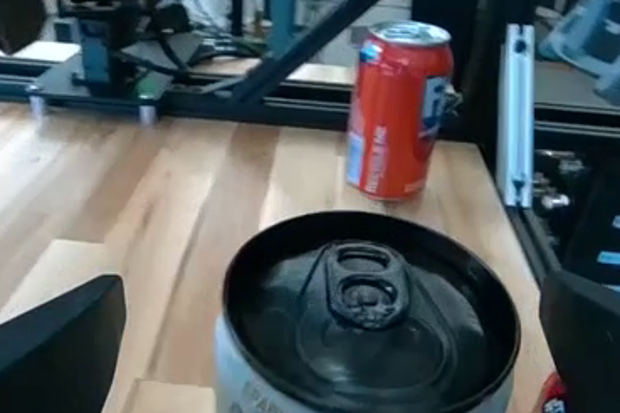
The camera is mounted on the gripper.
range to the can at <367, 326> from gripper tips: 13 mm
